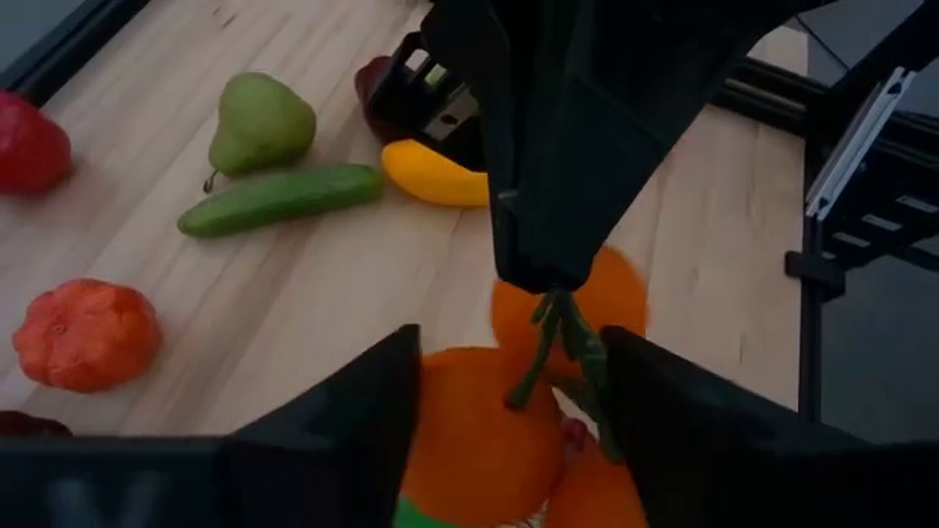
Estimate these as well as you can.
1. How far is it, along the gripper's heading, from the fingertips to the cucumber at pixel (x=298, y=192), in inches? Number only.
11.5
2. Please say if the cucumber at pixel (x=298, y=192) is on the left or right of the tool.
left
